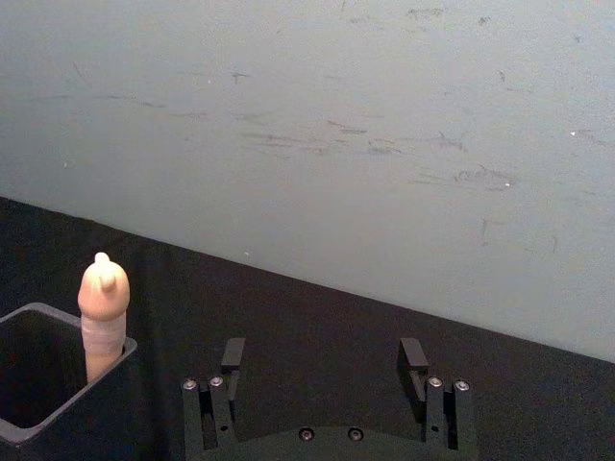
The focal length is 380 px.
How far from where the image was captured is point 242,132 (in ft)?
1.363

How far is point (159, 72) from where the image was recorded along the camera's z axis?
423 millimetres

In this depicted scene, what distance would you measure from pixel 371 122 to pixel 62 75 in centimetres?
39.2

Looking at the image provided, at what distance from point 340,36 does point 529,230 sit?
252 millimetres

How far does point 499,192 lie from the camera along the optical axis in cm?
34.9

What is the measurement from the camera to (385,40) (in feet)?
1.096

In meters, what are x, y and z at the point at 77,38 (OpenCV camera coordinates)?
(-0.269, -0.227, 0.442)

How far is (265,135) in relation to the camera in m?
0.408

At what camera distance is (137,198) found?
50.2cm

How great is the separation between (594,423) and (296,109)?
378 millimetres

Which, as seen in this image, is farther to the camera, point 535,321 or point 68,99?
point 68,99

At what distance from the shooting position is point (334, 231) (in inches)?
16.63

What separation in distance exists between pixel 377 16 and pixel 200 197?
0.915ft

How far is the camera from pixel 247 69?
0.387 m

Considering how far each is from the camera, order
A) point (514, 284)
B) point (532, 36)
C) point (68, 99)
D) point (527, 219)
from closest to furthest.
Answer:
1. point (532, 36)
2. point (527, 219)
3. point (514, 284)
4. point (68, 99)

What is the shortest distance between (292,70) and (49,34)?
31.7 centimetres

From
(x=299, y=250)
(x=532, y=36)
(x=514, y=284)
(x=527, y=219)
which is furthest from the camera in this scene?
(x=299, y=250)

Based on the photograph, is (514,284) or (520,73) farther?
(514,284)

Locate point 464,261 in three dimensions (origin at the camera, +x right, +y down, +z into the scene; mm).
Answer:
(162, 32, 384)

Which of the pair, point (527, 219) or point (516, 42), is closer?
point (516, 42)

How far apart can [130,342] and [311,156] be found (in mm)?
281

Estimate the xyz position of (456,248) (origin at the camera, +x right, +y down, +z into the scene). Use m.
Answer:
(0.153, 0.018, 0.382)

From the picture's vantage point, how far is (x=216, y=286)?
0.420 metres
